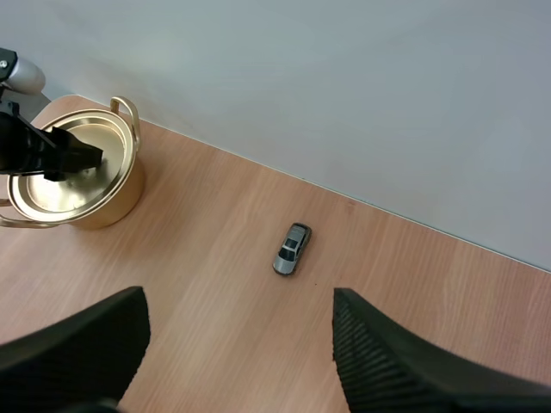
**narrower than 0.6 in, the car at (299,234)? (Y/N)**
N

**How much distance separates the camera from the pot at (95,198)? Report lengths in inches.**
Approx. 15.7 in

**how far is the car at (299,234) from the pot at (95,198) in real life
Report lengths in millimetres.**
Approx. 249 mm

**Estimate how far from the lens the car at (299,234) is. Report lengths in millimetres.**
Approx. 398 mm

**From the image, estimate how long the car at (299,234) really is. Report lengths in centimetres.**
Approx. 6.5 cm

